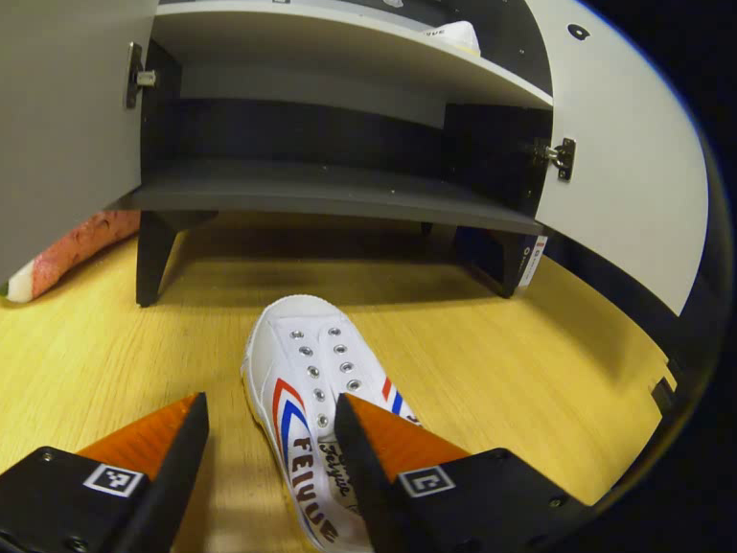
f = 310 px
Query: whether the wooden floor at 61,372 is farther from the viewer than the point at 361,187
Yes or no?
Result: No.
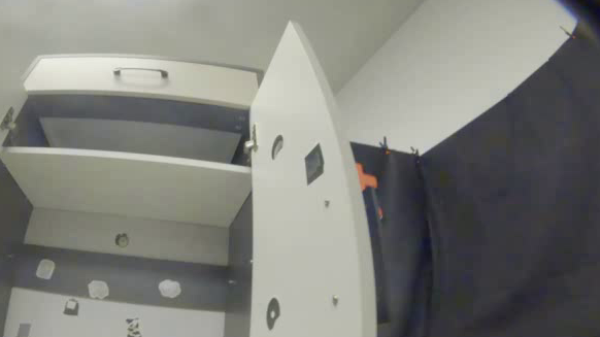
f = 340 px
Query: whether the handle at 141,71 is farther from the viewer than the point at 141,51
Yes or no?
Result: No.
